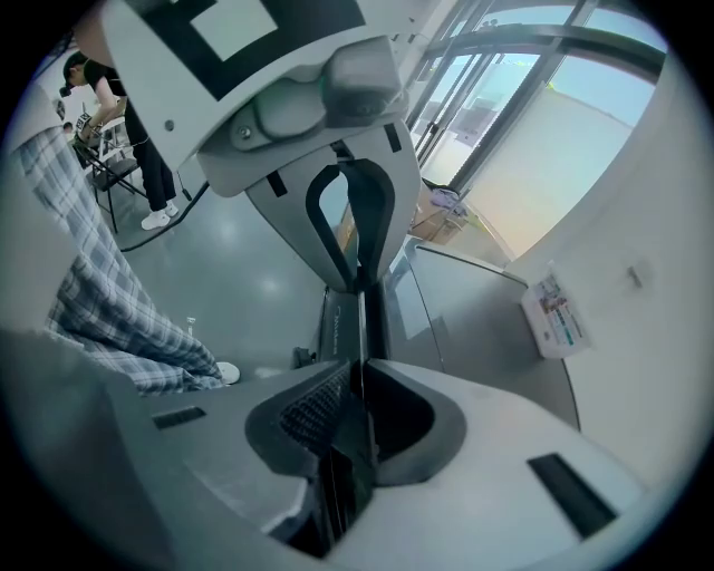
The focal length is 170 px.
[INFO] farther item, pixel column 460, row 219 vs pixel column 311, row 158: pixel column 460, row 219
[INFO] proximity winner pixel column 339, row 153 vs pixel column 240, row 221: pixel column 339, row 153
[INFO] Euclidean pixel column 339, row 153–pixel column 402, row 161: 1.5 inches
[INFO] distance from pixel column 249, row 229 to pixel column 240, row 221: 4.9 inches
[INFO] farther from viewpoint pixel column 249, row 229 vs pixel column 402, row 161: pixel column 249, row 229
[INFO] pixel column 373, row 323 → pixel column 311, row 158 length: 4.7 inches
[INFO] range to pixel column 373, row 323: 5.3 inches
